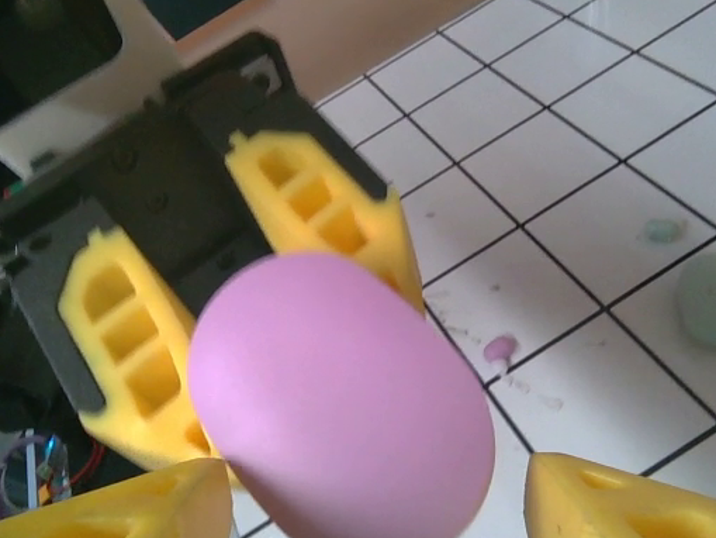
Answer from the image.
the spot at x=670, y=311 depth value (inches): 14
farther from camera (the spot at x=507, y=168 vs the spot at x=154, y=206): spot at x=507, y=168
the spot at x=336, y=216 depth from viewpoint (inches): 5
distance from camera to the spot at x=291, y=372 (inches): 4
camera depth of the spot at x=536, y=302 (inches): 16
